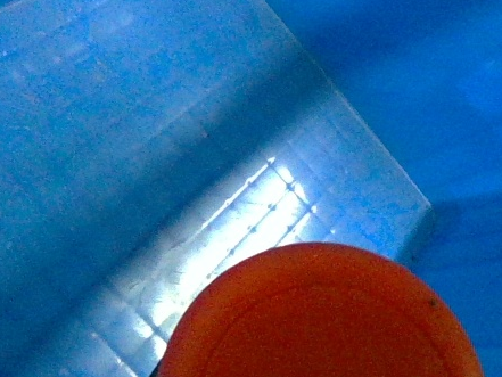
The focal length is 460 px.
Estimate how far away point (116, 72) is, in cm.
27.5
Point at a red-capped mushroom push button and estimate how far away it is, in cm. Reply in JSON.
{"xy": [322, 359], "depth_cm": 6.4}
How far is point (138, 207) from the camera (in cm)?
26.3
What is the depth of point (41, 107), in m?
0.249
